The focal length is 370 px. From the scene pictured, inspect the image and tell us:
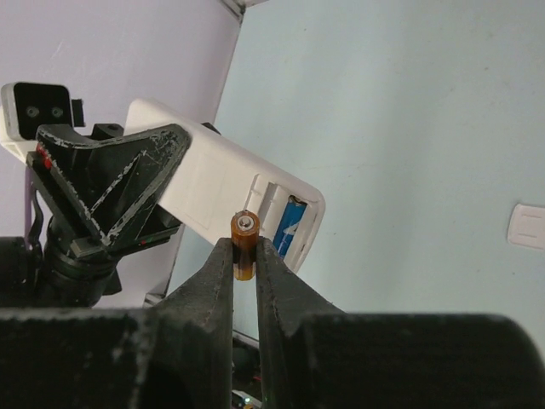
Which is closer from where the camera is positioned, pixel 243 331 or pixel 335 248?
pixel 335 248

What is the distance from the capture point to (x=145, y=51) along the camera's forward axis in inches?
29.43

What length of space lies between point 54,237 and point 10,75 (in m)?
0.47

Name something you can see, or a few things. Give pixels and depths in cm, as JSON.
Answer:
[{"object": "blue battery", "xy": [293, 222], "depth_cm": 17.3}, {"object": "orange battery", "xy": [244, 245], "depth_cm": 13.7}, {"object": "table", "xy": [428, 110], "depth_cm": 55.0}, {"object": "remote control", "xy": [220, 183], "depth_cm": 18.6}]

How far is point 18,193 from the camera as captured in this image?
58.1cm

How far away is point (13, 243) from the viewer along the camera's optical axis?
252 millimetres

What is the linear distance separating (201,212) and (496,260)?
0.40 meters

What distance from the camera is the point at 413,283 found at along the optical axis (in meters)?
0.49

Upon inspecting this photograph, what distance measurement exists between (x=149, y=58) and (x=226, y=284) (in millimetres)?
776

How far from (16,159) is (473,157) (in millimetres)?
692

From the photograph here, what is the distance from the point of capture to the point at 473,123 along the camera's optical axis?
509mm

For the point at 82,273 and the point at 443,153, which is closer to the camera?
the point at 82,273

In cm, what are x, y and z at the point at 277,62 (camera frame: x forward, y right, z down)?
(76.7, 0.9, -29.6)

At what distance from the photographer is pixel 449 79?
545mm

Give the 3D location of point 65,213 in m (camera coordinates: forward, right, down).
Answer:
(0.219, -0.129, 0.006)

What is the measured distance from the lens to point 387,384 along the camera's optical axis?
3.1 cm

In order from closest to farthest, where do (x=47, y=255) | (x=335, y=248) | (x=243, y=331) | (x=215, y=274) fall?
(x=215, y=274) → (x=47, y=255) → (x=335, y=248) → (x=243, y=331)

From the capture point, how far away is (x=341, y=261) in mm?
561
